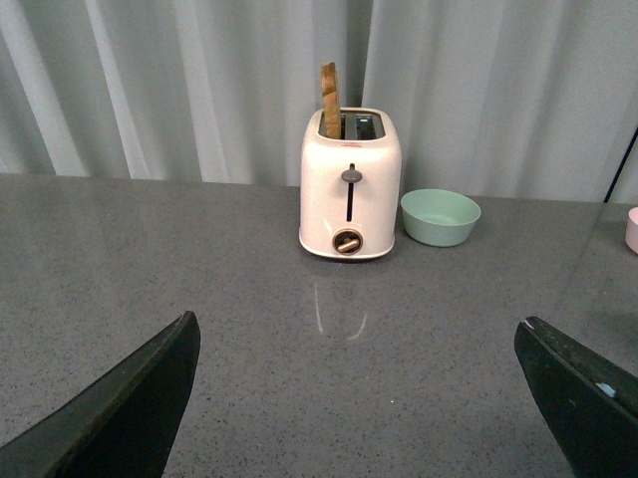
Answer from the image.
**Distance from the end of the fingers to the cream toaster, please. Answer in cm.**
37.3cm

